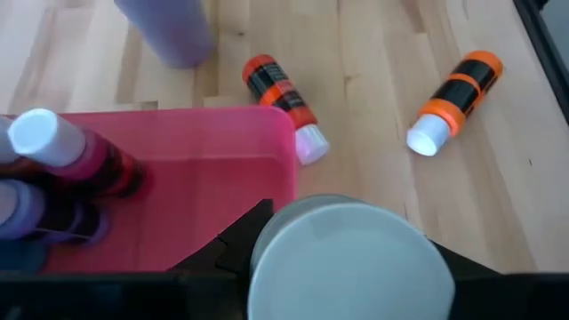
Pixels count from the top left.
closer to camera (the point at (27, 268) vs the white-capped paint bottle near (348, 261)): white-capped paint bottle near (348, 261)
the point at (27, 268) → the white-capped paint bottle near (348, 261) length (centimeters): 25.6
dist the point at (274, 84) to the point at (133, 148) (centimeters): 12.7
the point at (133, 148) camera distance (centimeters): 23.5
nearest to cam (the point at (107, 88)|the point at (274, 84)): point at (274, 84)
camera range to the point at (234, 87) (centimeters): 27.3
the point at (72, 230) to the point at (202, 25) straight line (centimeters): 19.5
the point at (202, 25) depth estimate (centimeters): 25.8
